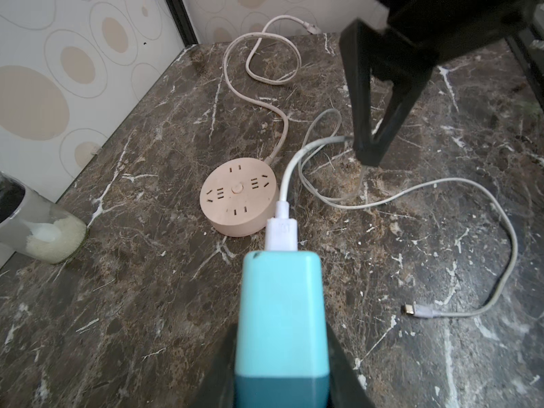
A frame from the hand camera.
### depth of pixel (164, 22)
Use centimeters. Return JSON.
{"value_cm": 60.8}

### ok so pixel (105, 76) and pixel (27, 17), which one is further away from the camera in this shot
Return JSON.
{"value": "pixel (105, 76)"}

### Need to know if pixel (523, 260) is further from the camera than pixel (457, 107). Return JSON.
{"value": false}

### Seen from the camera, which is farther off, pixel (73, 121) or pixel (265, 316)? Return JSON.
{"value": "pixel (73, 121)"}

### Estimate how far pixel (27, 17) lies from pixel (105, 76) in the physical scene. Use centimeters. Return JSON.
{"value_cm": 12.5}

